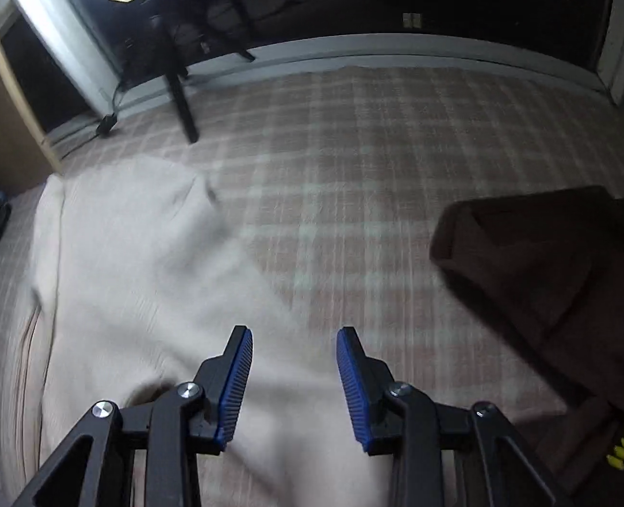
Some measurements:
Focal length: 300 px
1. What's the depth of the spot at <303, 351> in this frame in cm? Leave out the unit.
17.2
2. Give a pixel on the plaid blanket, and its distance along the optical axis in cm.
<364, 167>, 23.8 cm
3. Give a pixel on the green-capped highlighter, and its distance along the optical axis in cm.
no green-capped highlighter in view
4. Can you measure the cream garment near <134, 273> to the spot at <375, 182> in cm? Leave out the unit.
21.4
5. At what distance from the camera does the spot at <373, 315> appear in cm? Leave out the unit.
17.9
